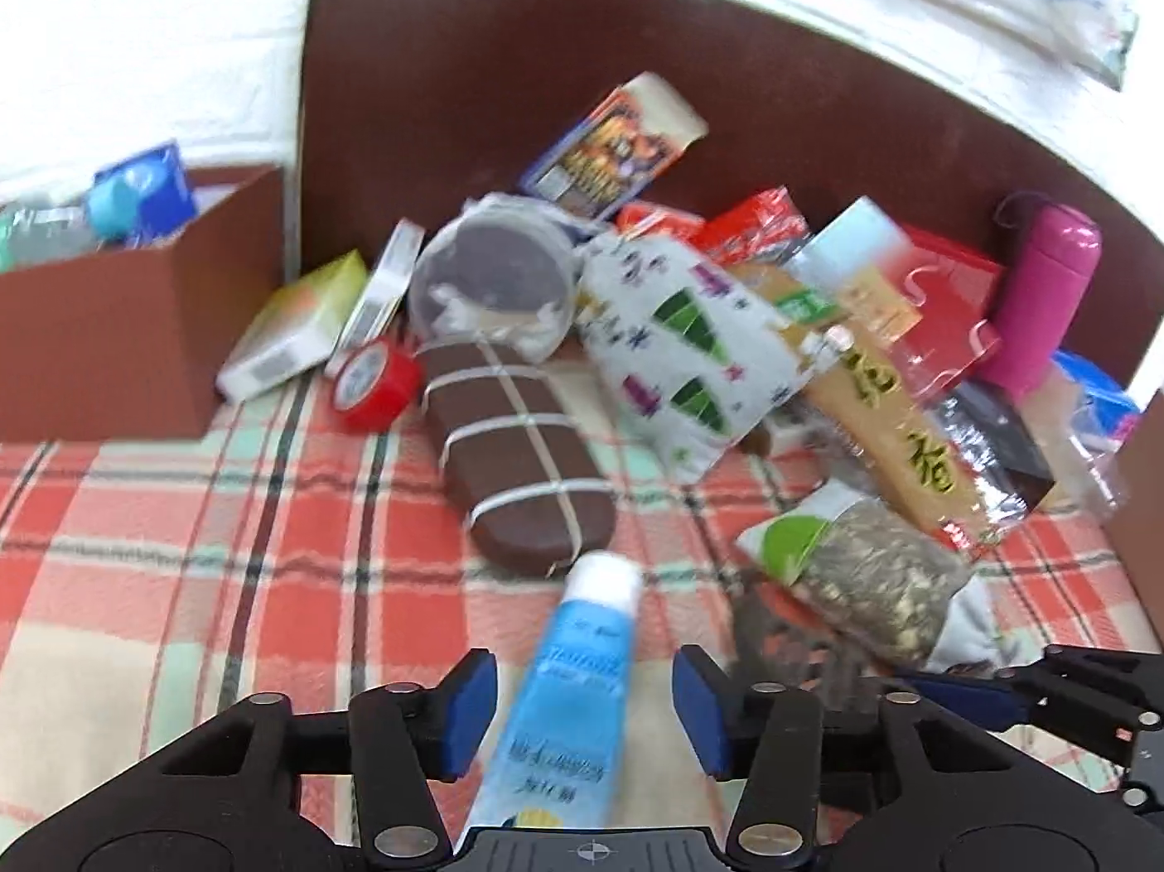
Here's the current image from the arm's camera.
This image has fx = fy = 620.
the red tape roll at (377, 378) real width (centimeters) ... 4.8
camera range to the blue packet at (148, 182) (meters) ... 0.245
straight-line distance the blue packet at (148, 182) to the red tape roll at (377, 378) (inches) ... 7.7
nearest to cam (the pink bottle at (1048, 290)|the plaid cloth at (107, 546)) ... plaid cloth
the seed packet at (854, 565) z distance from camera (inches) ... 9.6
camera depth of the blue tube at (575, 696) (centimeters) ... 19.8
